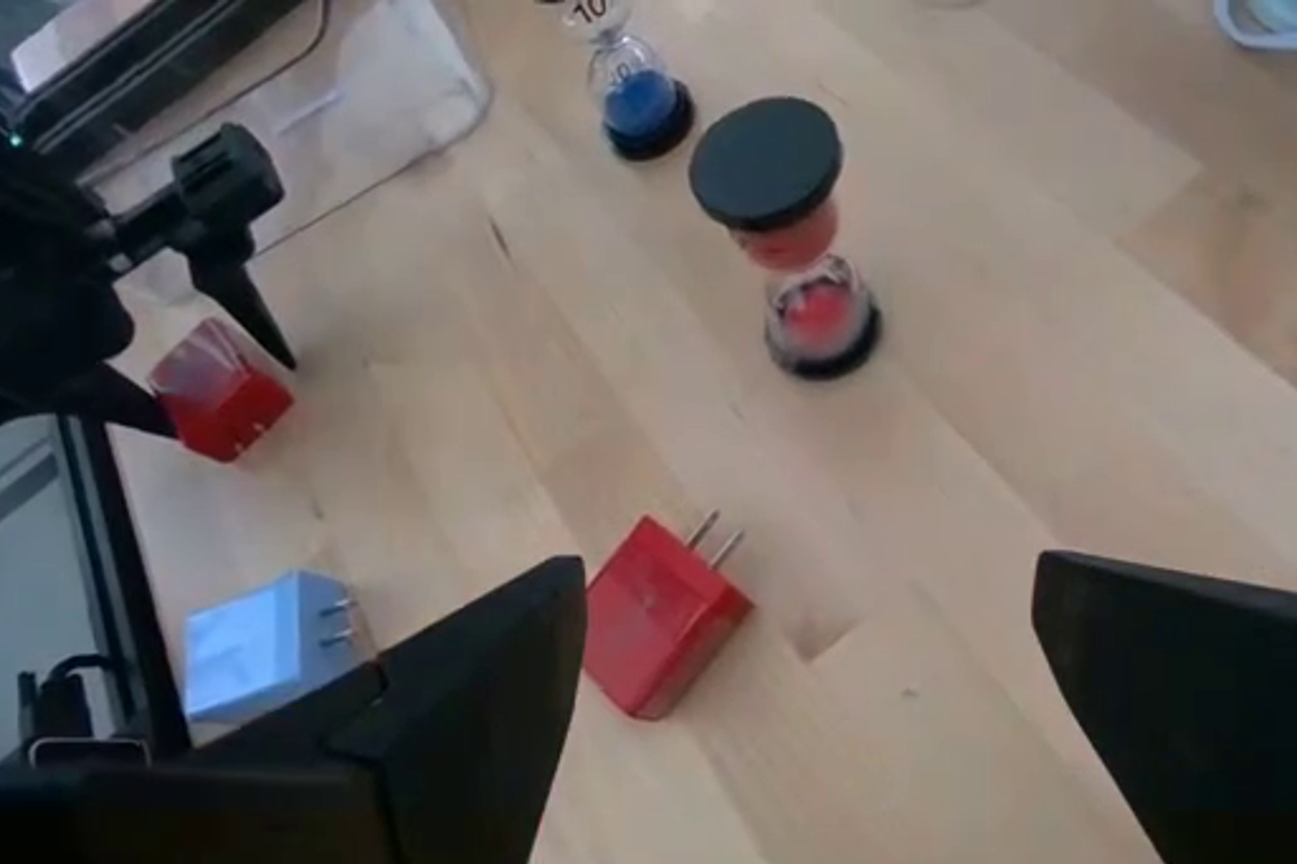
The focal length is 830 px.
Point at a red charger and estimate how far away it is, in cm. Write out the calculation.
Location: (672, 609)
Opposite edges: (608, 563), (717, 650)
Apparent size = √((717 − 608)² + (650 − 563)²) = 139 px
Actual size ≈ 4.9 cm
Distance = focal length × actual size ÷ apparent size = 830 × 4.9 ÷ 139 = 29.3 cm
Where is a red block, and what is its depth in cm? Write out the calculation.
Location: (216, 378)
Opposite edges: (174, 347), (261, 435)
Apparent size = √((261 − 174)² + (435 − 347)²) = 124 px
Actual size ≈ 5.9 cm
Distance = focal length × actual size ÷ apparent size = 830 × 5.9 ÷ 124 = 39.5 cm
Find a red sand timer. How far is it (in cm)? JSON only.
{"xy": [766, 163], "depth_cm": 24.4}
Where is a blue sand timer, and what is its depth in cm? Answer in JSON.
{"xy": [642, 100], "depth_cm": 38.2}
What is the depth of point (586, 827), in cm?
28.8
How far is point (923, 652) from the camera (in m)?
0.277
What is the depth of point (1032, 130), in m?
0.340
